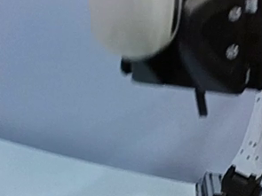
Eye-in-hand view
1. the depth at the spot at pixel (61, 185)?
about 698 mm
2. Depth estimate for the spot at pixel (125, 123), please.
about 850 mm
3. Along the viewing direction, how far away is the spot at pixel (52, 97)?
about 862 mm
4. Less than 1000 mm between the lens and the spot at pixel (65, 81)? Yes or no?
yes
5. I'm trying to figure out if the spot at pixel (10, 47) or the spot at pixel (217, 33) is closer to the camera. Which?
the spot at pixel (217, 33)
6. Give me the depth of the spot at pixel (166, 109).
about 823 mm
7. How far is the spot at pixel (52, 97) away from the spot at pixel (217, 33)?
about 761 mm
